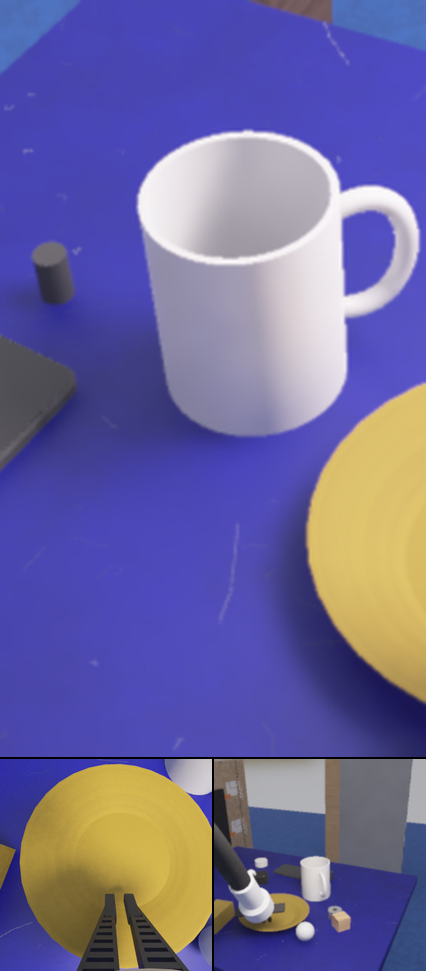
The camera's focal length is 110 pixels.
What's the camera depth reading for the surface at column 79, row 900?
A) 9.7 cm
B) 14.4 cm
C) 21.4 cm
D) 31.8 cm
A) 9.7 cm
Does the plate located at column 118, row 856 lie beyond 5 cm of the camera?
A) No
B) Yes
B) Yes
Now find how far the plate located at column 118, row 856 is from the surface at column 204, row 866.
A) 8.7 cm
B) 2.5 cm
C) 4.7 cm
D) 16.3 cm
A) 8.7 cm
What distance is the surface at column 204, row 866 from the camera at?
A) 5.1 cm
B) 10.7 cm
B) 10.7 cm
What is the distance between the camera and the surface at column 81, row 787?
A) 4.8 cm
B) 1.1 cm
C) 10.1 cm
D) 2.2 cm
C) 10.1 cm
Estimate the distance from the camera to the surface at column 134, row 867.
A) 6.1 cm
B) 11.2 cm
B) 11.2 cm
the depth at the surface at column 47, row 766?
A) 7.4 cm
B) 11.9 cm
B) 11.9 cm
